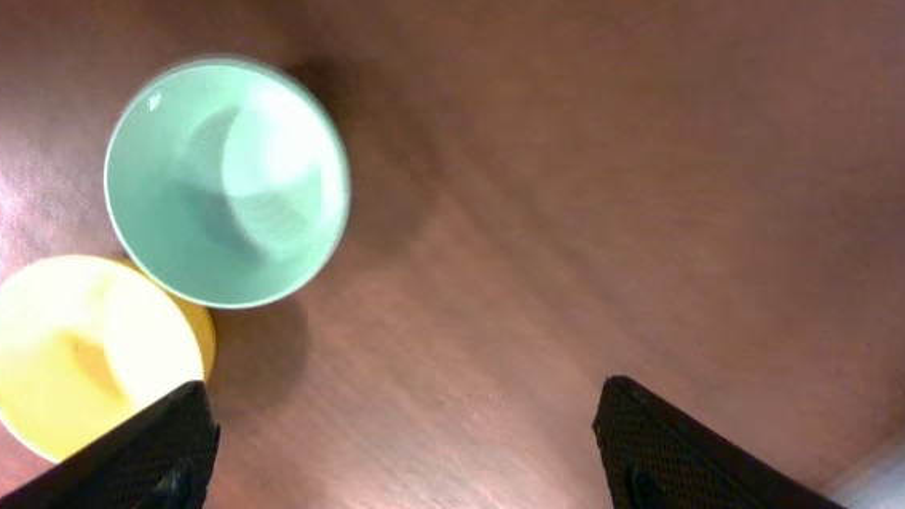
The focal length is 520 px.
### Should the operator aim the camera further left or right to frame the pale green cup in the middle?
Left

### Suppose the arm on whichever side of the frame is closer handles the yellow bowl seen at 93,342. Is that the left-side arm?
Yes

